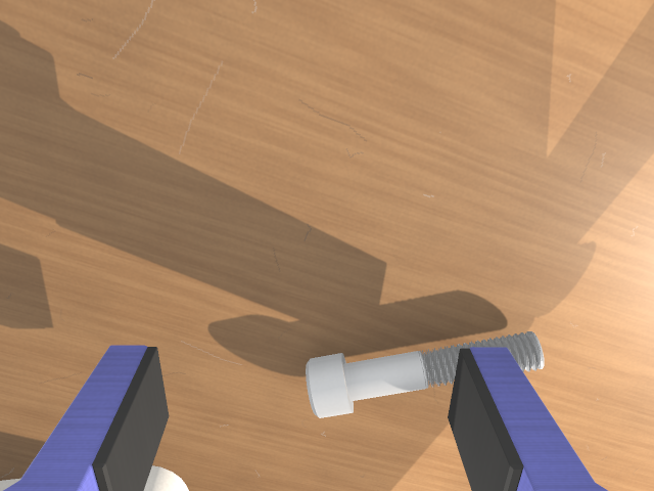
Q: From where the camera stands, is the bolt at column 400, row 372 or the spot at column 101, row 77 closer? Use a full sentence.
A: Of the spot at column 101, row 77 and the bolt at column 400, row 372, the one nearer the lens is the spot at column 101, row 77.
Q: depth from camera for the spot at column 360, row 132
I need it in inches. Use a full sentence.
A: From where the picture was taken, the spot at column 360, row 132 is about 4.1 in away.
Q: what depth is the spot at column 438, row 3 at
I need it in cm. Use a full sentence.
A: Measured from the camera, the spot at column 438, row 3 is 9.3 cm away.
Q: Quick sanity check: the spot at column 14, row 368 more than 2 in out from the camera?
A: yes
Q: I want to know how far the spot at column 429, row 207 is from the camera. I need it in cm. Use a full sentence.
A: From the viewpoint of this photo, the spot at column 429, row 207 is 11.4 cm away.
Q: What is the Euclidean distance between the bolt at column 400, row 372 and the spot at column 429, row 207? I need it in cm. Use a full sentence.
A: The segment joining the bolt at column 400, row 372 and the spot at column 429, row 207 has a length of 4.3 cm.
